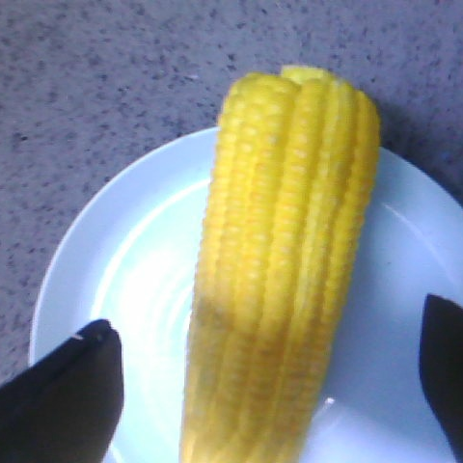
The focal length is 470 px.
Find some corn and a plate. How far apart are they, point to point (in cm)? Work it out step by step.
Corn: pixel (299, 140), depth ≈ 13.5 cm
Plate: pixel (121, 267), depth ≈ 19.7 cm
Gap in the image plane ≈ 8.1 cm
Depth gap = 19.7 − 13.5 = 6.2 cm
Straight-line distance = √(gap in the image plane² + depth gap²) = √(8.1² + 6.2²) = 10.2 cm
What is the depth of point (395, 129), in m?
0.190
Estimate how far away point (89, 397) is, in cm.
9.8
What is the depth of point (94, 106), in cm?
21.3
